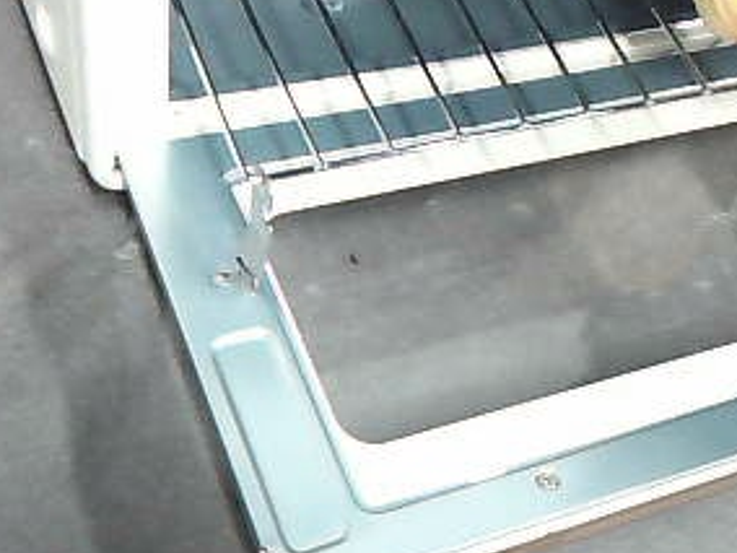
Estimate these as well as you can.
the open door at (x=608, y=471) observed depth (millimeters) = 334
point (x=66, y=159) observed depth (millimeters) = 427
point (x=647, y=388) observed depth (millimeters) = 357
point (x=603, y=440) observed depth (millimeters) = 341
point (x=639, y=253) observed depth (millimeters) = 443
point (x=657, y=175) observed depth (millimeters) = 468
